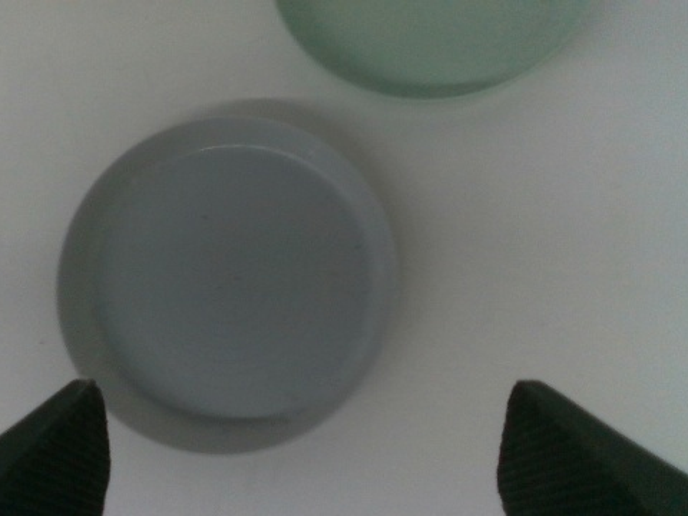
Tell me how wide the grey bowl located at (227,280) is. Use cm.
18.8 cm
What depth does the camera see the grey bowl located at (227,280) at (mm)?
359 mm
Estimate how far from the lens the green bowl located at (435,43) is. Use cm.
37.5 cm
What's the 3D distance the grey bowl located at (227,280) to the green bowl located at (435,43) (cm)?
18.1 cm
